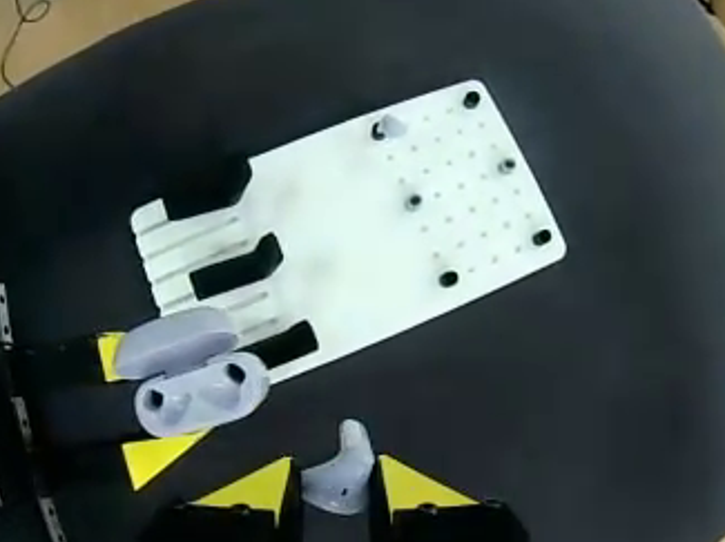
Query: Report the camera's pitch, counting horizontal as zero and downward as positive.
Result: Approx. 81°
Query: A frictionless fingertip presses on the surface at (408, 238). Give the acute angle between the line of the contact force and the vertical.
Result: Approx. 0°
